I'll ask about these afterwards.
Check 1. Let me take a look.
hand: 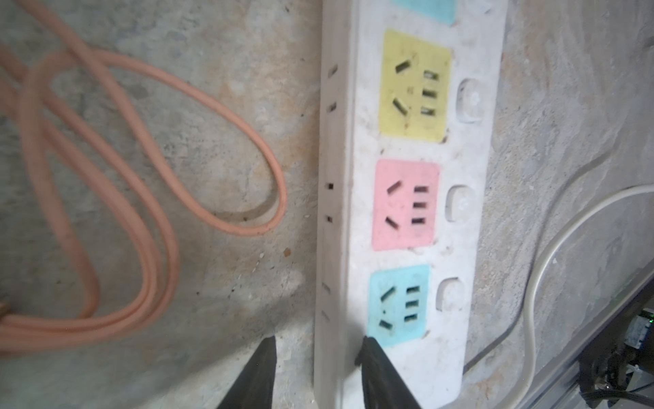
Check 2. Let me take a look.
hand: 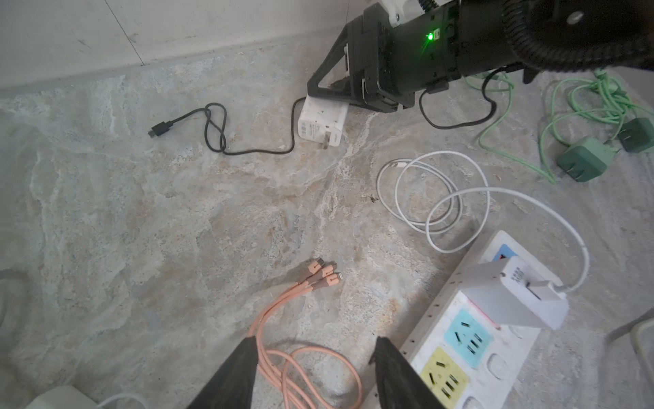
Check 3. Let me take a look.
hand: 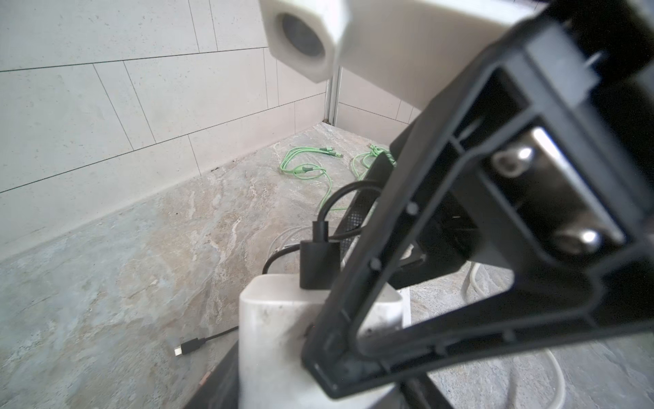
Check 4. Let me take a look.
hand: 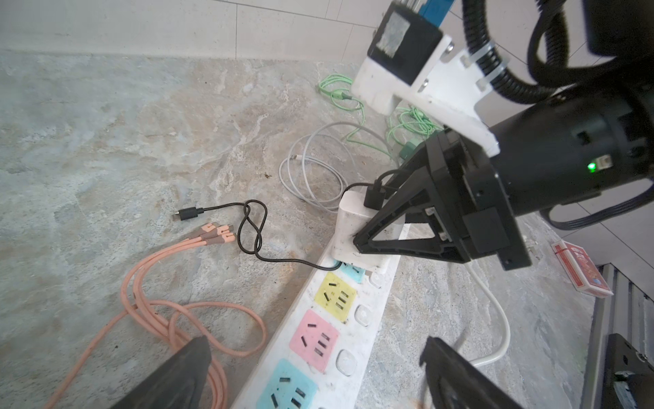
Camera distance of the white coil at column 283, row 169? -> 0.328 meters.
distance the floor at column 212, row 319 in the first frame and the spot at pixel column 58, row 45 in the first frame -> 0.105 meters.
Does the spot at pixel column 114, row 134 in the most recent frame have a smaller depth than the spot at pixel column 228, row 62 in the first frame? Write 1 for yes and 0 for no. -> 0
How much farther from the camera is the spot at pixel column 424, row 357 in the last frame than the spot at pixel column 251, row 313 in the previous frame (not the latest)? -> 0.020 meters.
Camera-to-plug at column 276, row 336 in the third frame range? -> 0.073 meters.
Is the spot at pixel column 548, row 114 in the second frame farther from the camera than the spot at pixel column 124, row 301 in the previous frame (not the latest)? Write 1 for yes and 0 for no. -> 1
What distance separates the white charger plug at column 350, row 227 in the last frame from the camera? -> 0.197 meters.
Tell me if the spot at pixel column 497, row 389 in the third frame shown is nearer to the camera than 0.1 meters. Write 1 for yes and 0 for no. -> 0
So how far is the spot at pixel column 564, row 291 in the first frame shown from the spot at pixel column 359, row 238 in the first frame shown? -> 0.267 meters.
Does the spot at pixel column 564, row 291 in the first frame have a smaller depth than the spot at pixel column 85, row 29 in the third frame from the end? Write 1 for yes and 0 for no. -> 1
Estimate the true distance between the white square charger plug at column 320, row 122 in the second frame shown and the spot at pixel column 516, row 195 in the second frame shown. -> 0.265 meters.
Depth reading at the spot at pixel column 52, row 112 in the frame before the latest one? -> 0.312 meters.
